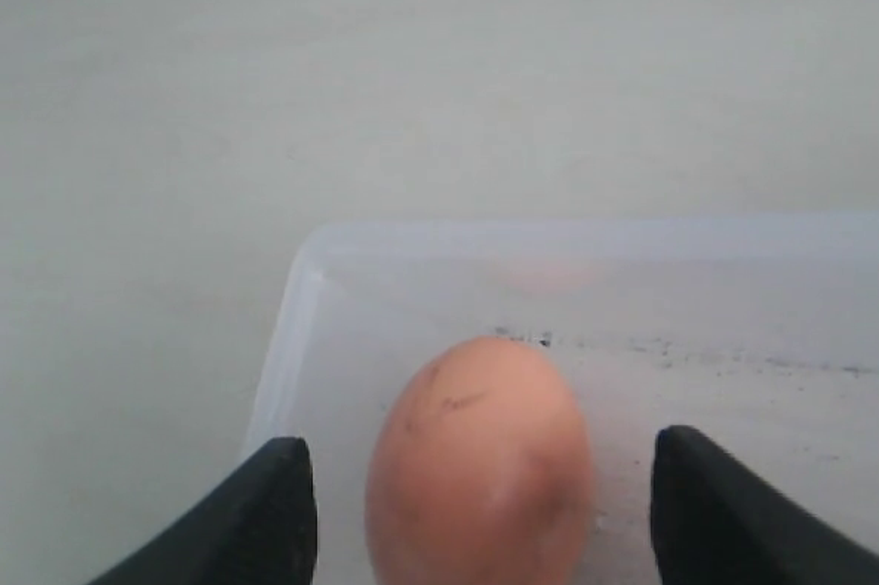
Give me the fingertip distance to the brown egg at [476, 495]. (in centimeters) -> About 0.2 centimeters.
